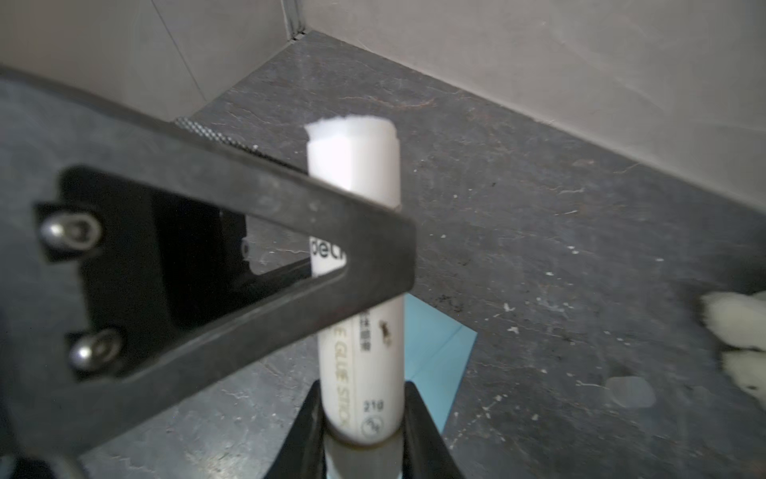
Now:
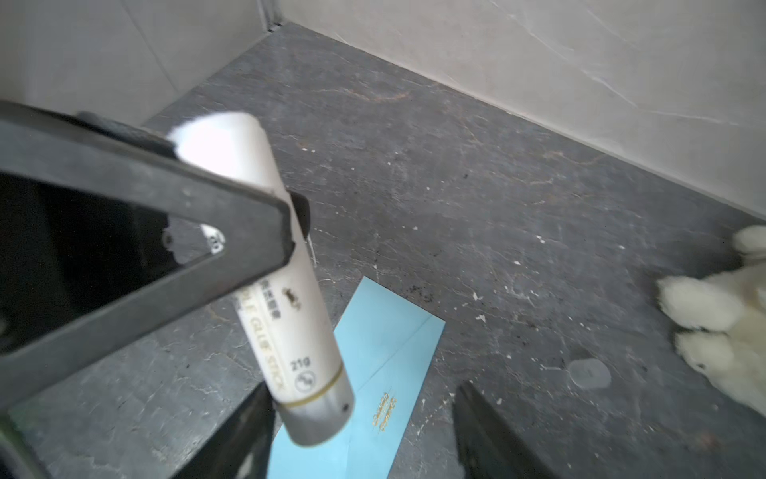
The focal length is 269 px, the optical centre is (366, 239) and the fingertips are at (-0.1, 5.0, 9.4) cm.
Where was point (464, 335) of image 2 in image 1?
[497, 347]
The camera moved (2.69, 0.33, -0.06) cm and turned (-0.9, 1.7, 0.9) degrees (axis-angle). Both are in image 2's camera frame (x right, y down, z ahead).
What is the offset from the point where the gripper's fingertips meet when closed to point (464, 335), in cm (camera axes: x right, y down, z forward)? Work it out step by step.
Match in image 1: (497, 347)
Lens distortion: small
Without the rotation = (497, 347) rotated by (0.9, -1.7, -0.9) degrees = (488, 339)
Parallax in x = 488 - 464 = 24 px
Pixels from centre = 488 - 366 = 122 px
Depth = (focal length × move right - pixels from centre × move ahead) / parallax = (269 × 2.69 - 122 × (-0.06)) / 24 = (723.61 - (-7.32)) / 24 = 730.93 / 24 = 30.5 cm
Right of the camera ≈ 11.2 cm
Down from the camera ≈ 10.3 cm
From the fingertips = (right, down, depth) - fingertips = (11.2, 10.3, 30.5) - (-0.1, 5.0, 9.4) = (11.3, 5.3, 21.1) cm
Between the fingers? no
